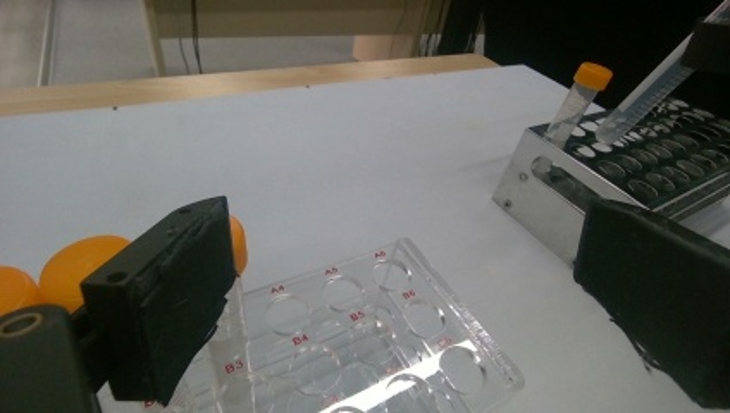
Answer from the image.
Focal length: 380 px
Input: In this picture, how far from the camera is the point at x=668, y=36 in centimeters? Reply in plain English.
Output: 89.6 cm, roughly.
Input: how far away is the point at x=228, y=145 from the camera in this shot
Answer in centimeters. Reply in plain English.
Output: Somewhere near 33.6 cm.
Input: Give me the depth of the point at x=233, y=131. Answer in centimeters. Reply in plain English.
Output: It's roughly 35.4 cm from the lens.
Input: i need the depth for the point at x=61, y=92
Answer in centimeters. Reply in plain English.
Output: Around 39.3 cm.
